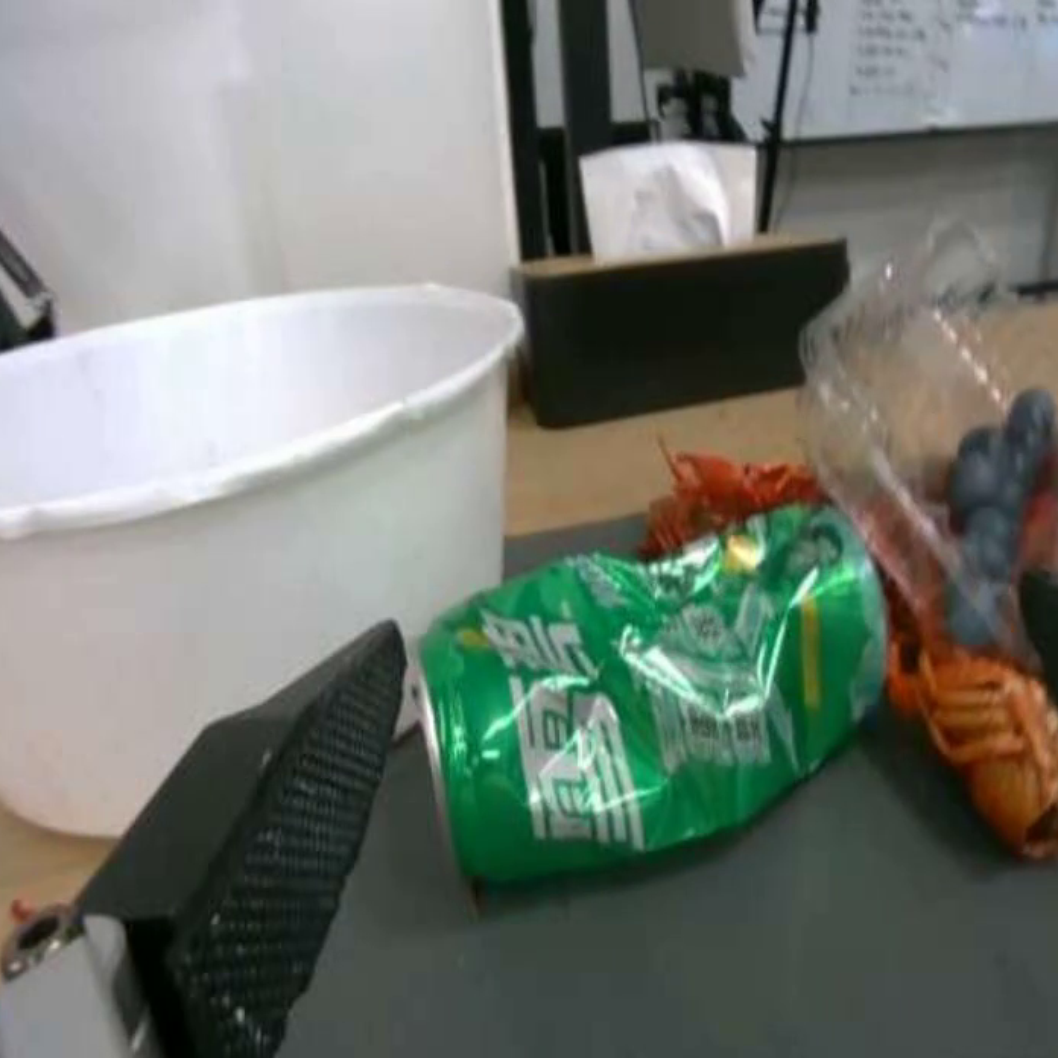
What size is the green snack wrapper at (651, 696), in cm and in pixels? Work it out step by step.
True span: about 13.2 cm
Endpoints: (430, 748), (884, 643)
Span in pixels = sqrt((884 - 430)^2 + (748 - 643)^2) = 466 px
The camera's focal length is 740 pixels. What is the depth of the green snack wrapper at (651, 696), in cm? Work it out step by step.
Distance = focal length * true span / span in pixels = 740 * 13.2 / 466 = 21.0 cm
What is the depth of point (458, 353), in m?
0.334
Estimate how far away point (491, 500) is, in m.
0.272
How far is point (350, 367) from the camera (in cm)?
36.2
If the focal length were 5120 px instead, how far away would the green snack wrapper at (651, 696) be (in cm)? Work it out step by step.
Distance = focal length * true span / span in pixels = 5120 * 13.2 / 466 = 145.0 cm
